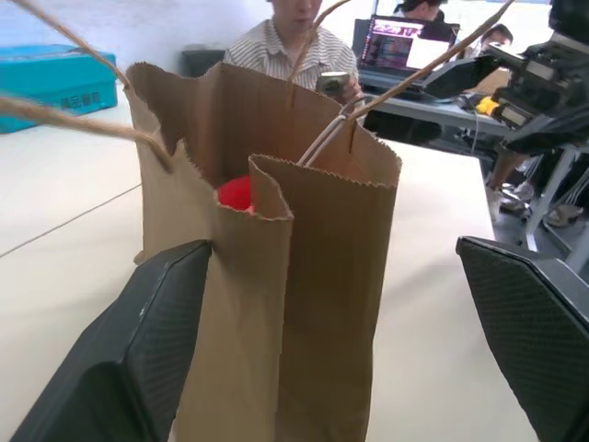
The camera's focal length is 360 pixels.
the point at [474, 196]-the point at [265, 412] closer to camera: point at [265, 412]
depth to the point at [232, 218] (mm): 90
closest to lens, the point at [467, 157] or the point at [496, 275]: point at [496, 275]
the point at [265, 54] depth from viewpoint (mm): 927
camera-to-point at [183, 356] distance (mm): 75
